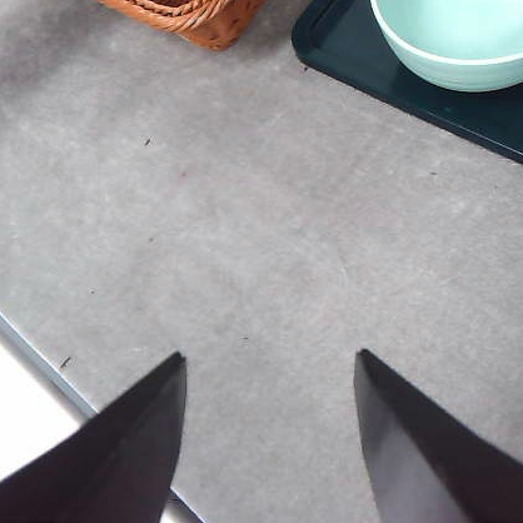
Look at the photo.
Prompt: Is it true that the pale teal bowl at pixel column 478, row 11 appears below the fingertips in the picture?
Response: no

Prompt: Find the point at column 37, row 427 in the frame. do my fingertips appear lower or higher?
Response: higher

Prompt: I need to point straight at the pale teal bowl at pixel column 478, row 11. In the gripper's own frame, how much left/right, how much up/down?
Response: right: 13.1 cm and up: 7.4 cm

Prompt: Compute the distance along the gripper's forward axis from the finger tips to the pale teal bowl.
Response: 27.5 cm

